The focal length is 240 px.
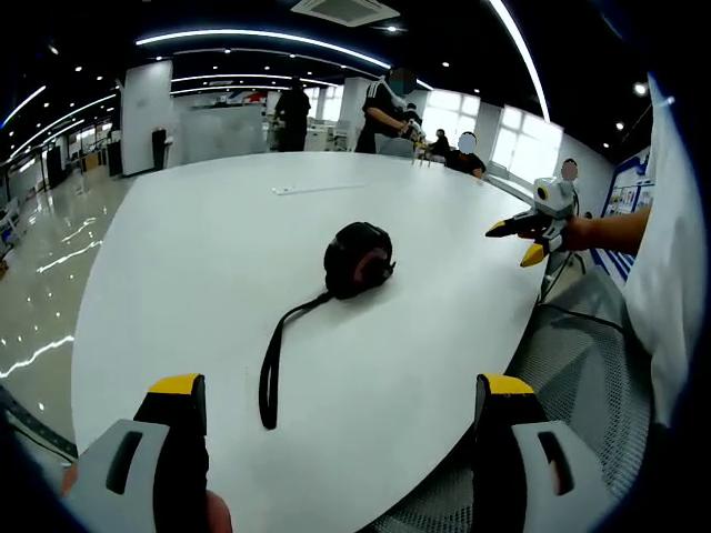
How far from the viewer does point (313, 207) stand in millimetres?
517

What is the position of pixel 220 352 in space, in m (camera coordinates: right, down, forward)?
(-0.131, 0.083, 0.201)

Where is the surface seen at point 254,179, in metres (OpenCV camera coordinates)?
(-0.293, -0.280, 0.644)

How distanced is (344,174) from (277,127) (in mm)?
2272

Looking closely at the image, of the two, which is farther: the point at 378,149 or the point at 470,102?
the point at 470,102

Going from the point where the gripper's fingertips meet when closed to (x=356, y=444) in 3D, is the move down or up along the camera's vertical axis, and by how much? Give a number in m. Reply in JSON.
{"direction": "down", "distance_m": 0.087}

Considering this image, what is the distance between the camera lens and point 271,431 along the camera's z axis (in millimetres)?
153

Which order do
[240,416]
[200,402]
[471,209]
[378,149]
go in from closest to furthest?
[200,402] < [240,416] < [471,209] < [378,149]

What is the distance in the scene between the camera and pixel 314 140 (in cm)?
392.1

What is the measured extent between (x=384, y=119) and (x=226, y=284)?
5.043 feet

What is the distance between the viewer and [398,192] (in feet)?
2.390

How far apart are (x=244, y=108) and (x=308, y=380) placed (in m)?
1.264

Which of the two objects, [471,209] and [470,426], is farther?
[471,209]

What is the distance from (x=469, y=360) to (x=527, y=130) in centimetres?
614.8

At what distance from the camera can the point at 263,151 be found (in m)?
1.059

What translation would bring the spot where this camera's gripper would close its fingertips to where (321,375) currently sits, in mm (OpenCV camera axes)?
(-31, 40, 89)

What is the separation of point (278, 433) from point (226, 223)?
38.0 centimetres

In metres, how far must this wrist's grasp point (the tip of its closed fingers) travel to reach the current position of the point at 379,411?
0.104

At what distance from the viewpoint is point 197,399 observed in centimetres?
7.4

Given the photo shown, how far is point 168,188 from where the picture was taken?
0.541m

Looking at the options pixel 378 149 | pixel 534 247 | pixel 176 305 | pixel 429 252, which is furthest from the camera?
pixel 378 149

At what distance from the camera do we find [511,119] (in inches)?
146.08

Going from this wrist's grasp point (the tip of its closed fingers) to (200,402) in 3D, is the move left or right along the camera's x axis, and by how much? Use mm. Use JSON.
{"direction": "left", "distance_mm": 70}

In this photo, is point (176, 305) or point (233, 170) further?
point (233, 170)

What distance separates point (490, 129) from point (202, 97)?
23.754ft

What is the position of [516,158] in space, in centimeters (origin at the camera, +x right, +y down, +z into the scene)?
(389.0, -263.9, 404.7)

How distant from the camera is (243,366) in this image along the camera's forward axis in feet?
0.639
